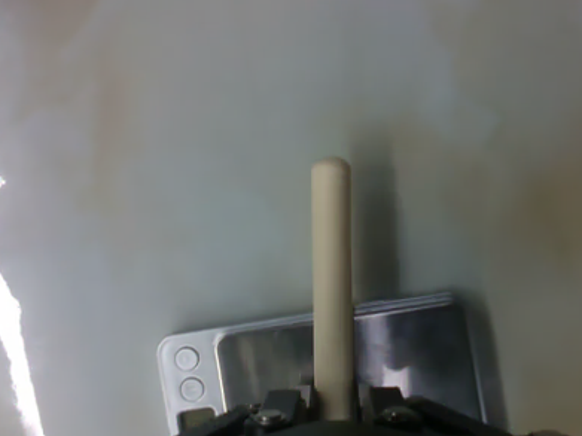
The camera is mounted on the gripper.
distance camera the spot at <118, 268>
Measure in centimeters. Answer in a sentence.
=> In camera coordinates, the spot at <118, 268> has a depth of 28.6 centimetres.
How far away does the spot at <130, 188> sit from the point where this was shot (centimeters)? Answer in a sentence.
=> Seen from the camera, the spot at <130, 188> lies at a depth of 28.3 centimetres.
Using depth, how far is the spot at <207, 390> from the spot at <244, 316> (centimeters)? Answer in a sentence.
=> A straight line from the spot at <207, 390> to the spot at <244, 316> would be 3.3 centimetres long.
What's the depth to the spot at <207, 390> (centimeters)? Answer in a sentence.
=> The distance between the lens and the spot at <207, 390> is 27.3 centimetres.
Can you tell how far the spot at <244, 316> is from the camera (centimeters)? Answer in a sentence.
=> The camera sees the spot at <244, 316> at a depth of 28.1 centimetres.
